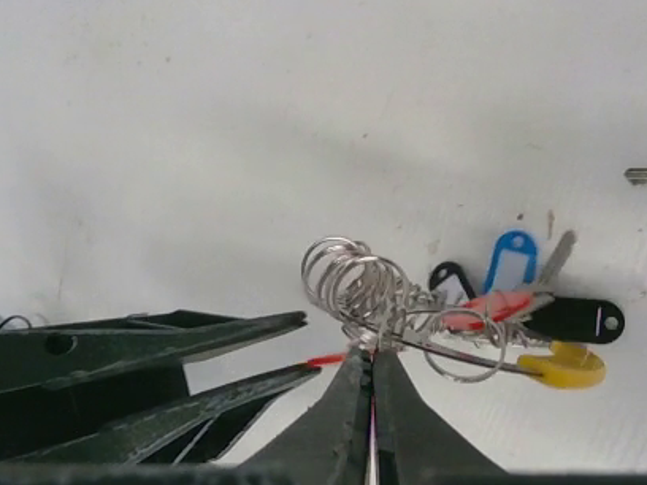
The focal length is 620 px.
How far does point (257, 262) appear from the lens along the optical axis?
0.43 m

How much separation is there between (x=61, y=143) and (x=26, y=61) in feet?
0.33

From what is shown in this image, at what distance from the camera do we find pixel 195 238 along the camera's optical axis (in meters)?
0.47

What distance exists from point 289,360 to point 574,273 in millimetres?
195

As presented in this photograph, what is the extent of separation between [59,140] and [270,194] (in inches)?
10.11

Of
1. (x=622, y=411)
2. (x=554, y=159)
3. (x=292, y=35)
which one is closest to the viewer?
(x=622, y=411)

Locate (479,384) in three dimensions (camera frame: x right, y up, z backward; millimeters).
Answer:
(86, -78, -328)

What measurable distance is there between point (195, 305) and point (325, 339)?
122 millimetres

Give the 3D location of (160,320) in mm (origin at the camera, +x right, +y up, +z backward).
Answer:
(-68, -33, -263)

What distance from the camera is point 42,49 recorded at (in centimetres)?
59.8

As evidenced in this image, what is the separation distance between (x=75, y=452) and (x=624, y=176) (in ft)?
0.86

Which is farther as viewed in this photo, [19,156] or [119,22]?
[19,156]

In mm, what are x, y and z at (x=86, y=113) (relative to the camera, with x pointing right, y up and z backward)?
(-201, 109, -553)

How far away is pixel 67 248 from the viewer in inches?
22.23

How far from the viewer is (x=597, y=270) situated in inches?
11.57

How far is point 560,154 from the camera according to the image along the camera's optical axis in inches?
12.12

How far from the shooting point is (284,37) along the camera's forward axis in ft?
1.38

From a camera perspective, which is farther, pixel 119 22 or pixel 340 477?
pixel 119 22

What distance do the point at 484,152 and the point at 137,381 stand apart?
210mm

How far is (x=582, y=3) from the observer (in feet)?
1.00

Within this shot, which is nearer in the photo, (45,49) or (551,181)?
(551,181)

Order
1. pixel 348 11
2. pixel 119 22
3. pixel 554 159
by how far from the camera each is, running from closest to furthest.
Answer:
pixel 554 159 < pixel 348 11 < pixel 119 22

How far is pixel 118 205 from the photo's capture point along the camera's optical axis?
523 millimetres
